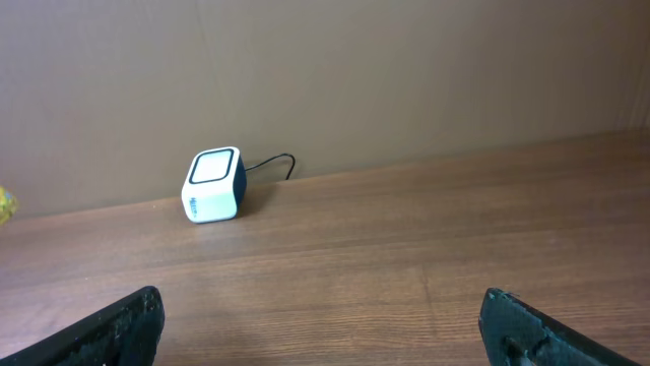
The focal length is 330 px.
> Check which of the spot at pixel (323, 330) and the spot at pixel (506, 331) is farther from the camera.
The spot at pixel (323, 330) is further.
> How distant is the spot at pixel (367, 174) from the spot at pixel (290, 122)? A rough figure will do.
Just about 17 cm.
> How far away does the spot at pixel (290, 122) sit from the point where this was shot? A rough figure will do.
About 61 cm from the camera.
